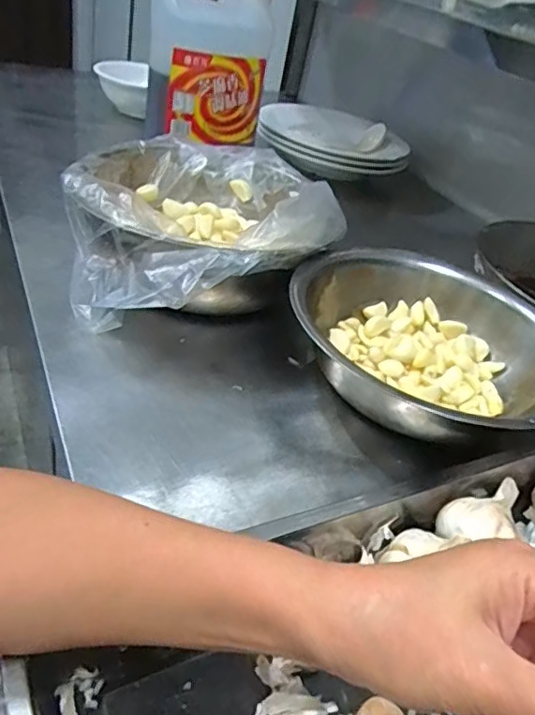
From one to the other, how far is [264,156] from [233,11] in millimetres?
347

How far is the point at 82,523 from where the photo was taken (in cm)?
25.8

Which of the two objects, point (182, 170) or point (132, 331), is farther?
point (182, 170)

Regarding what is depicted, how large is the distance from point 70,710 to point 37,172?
82.9 centimetres

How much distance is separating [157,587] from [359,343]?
15.98 inches

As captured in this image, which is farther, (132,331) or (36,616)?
(132,331)

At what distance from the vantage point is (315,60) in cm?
157.1

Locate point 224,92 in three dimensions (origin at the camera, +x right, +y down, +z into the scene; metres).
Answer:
(-0.068, -0.413, 0.905)

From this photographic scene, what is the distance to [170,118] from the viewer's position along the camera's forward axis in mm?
905

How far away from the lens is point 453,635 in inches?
8.04

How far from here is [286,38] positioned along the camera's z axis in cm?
154.6

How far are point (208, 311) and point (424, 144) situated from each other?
0.920 m

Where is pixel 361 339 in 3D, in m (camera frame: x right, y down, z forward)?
(0.099, -0.019, 0.612)

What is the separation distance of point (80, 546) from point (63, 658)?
0.105 metres

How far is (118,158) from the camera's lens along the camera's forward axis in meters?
0.695

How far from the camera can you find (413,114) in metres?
1.278

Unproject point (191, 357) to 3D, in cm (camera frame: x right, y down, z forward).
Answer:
(-7.5, 0.0, 56.6)

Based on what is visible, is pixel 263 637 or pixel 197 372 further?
pixel 197 372

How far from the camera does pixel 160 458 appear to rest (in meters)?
0.466

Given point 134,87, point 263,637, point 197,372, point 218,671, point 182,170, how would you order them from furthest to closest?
point 134,87
point 182,170
point 197,372
point 218,671
point 263,637

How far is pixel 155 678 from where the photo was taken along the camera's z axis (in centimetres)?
31.6

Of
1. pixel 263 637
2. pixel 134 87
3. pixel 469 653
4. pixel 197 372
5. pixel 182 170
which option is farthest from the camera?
pixel 134 87

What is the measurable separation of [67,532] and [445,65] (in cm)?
125.3
